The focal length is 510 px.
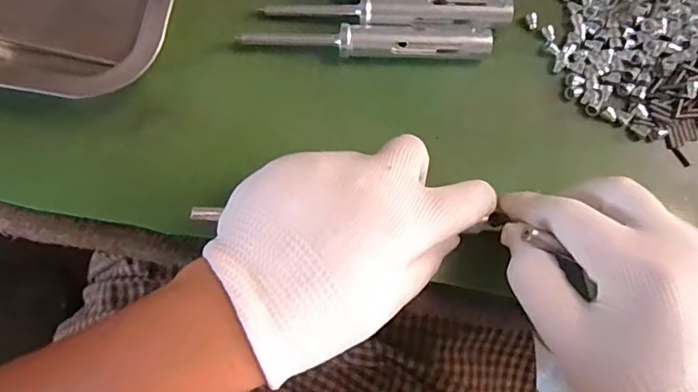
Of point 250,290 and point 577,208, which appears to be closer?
point 250,290

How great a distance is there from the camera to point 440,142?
0.29 metres

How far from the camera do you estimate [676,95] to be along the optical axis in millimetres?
288

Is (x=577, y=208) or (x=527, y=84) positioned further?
(x=527, y=84)

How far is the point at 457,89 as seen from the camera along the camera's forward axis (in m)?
0.29

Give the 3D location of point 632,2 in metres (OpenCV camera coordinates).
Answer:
(0.172, -0.118, 0.294)

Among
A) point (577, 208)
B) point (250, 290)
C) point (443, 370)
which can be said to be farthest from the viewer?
point (443, 370)

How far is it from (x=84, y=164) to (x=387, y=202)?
18.1 cm

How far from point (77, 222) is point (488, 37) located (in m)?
0.25

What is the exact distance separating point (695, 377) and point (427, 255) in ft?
0.37

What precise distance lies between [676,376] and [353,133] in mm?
187

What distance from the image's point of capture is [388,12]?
0.936 feet

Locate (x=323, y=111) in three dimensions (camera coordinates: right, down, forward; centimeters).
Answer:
(-1.4, -5.0, 29.1)

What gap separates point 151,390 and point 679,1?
1.147ft

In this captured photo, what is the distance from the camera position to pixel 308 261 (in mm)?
202

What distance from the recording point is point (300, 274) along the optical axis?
200mm

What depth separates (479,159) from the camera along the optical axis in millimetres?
292

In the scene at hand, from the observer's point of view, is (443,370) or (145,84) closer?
(145,84)

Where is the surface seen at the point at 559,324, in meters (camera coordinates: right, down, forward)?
(0.092, 0.055, 0.225)

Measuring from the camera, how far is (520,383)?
421 millimetres

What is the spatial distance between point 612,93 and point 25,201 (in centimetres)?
34.0

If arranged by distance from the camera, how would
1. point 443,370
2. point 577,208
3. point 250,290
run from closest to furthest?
point 250,290 → point 577,208 → point 443,370

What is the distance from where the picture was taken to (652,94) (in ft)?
0.95
